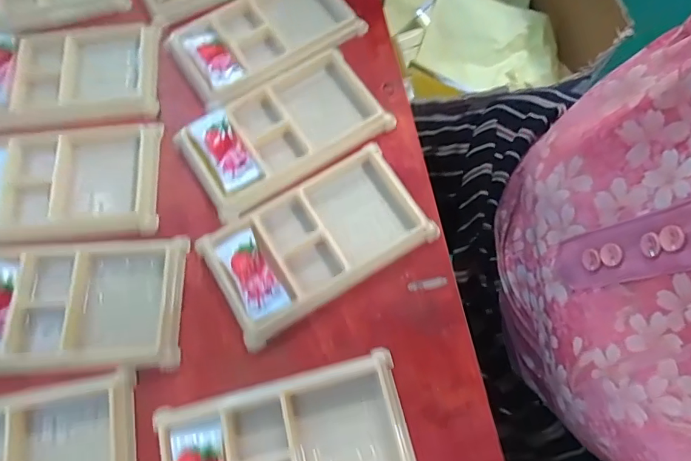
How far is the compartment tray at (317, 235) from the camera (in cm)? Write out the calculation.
Edge pixels: (224, 298), (402, 184)
Physical span: about 13.5 cm
Apparent span = sqrt((402 - 224)^2 + (298 - 184)^2) = 211 px
Focal length: about 470 px
Distance = focal length * physical span / apparent span = 470 * 13.5 / 211 = 30.1 cm
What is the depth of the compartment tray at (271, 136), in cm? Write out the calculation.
Edge pixels: (198, 181), (364, 85)
Physical span: about 13.5 cm
Apparent span = sqrt((364 - 198)^2 + (181 - 85)^2) = 192 px
Distance = focal length * physical span / apparent span = 470 * 13.5 / 192 = 33.0 cm
